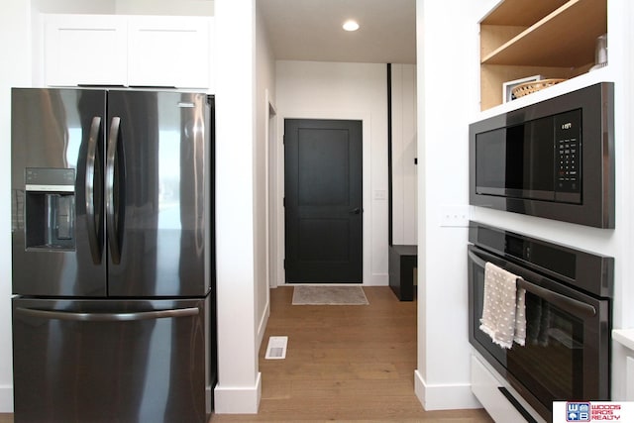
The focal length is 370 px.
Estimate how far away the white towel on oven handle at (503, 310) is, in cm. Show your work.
Edge pixels: (507, 270), (501, 347)
Real span ≈ 31.7 cm
Span in pixels = √((507 − 501)² + (347 − 270)²) = 77 px
Distance from the camera = focal length × real span / span in pixels = 370 × 31.7 / 77 = 152.3 cm
